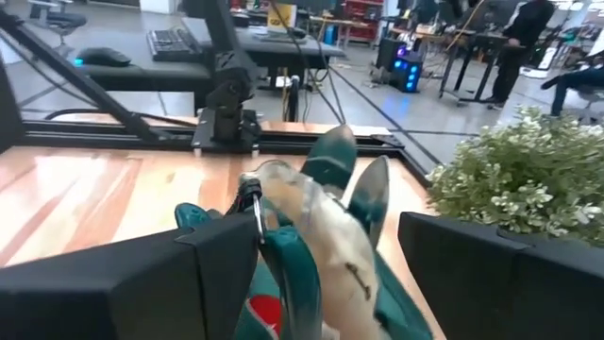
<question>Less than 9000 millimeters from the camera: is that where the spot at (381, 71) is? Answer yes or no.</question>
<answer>yes</answer>
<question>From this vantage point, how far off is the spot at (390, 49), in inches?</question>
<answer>182.0</answer>
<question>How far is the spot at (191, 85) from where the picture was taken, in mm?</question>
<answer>867</answer>
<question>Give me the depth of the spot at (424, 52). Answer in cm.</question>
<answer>457.1</answer>
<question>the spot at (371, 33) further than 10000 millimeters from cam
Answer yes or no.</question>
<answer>no</answer>
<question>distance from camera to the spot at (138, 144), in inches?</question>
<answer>22.4</answer>
